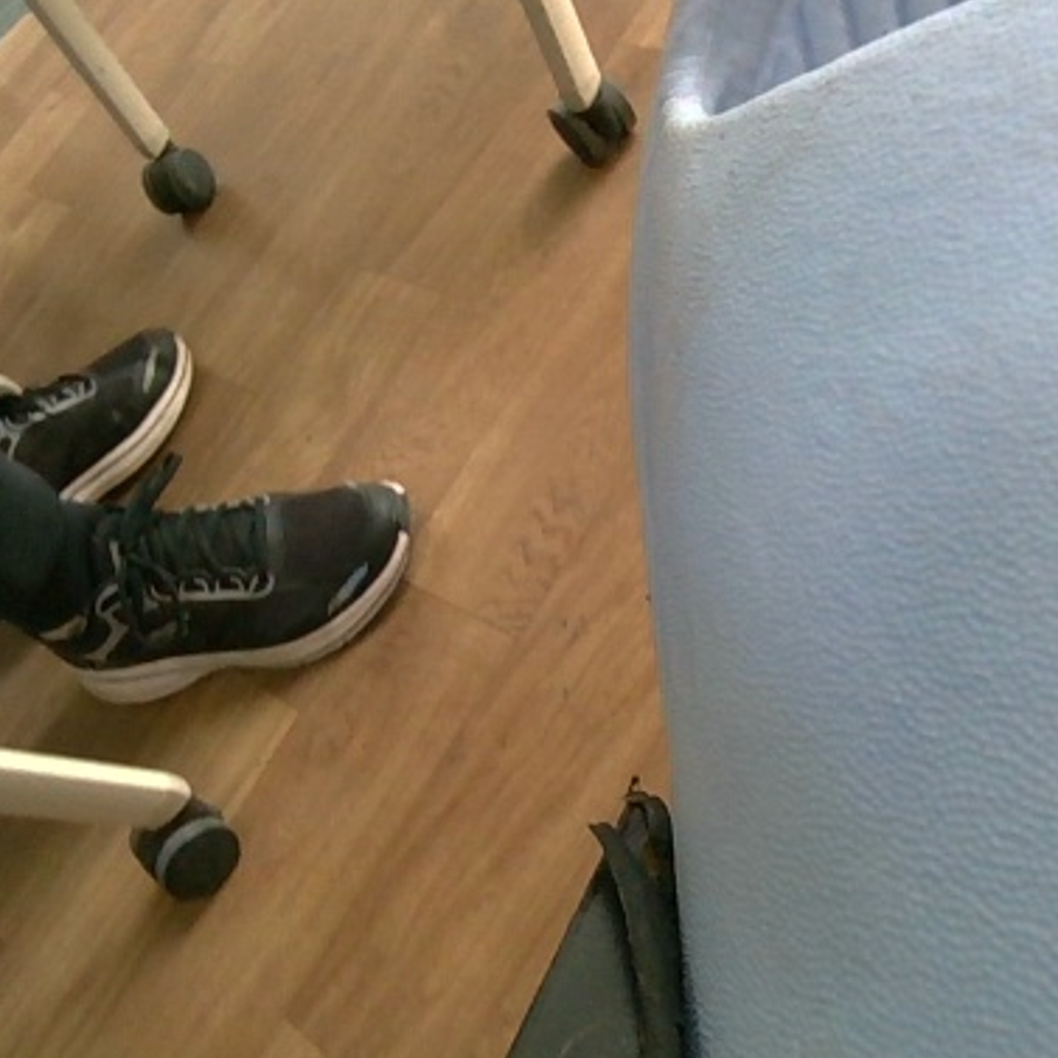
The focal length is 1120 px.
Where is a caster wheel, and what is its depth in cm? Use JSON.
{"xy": [192, 851], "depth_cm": 64.2}
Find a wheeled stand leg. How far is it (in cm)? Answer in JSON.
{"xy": [593, 116], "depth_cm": 73.4}
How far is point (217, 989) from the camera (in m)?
0.64
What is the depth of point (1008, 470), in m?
0.06
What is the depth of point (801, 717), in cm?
6.7
